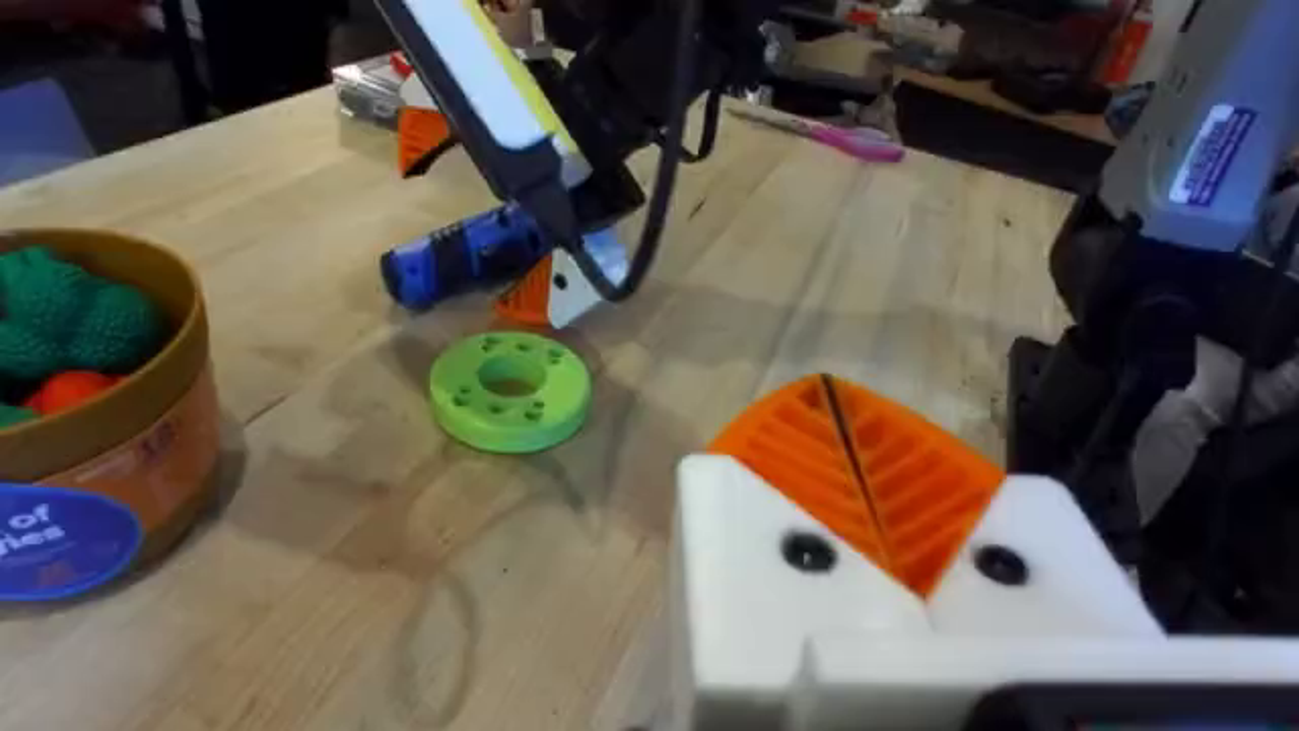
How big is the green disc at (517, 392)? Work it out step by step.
Actual size ≈ 8.5 cm
Endpoints: (431, 392), (589, 392)
Size in pixels = 589 − 431 = 158 px
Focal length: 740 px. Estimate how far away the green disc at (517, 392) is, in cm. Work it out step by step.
Depth = focal length × actual size / size in pixels = 740 × 8.5 / 158 = 39.8 cm
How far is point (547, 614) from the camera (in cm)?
31.9
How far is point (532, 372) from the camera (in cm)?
42.9
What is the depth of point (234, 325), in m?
0.442
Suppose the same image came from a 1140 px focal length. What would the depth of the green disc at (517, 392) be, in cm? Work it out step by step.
Depth = focal length × actual size / size in pixels = 1140 × 8.5 / 158 = 61.3 cm
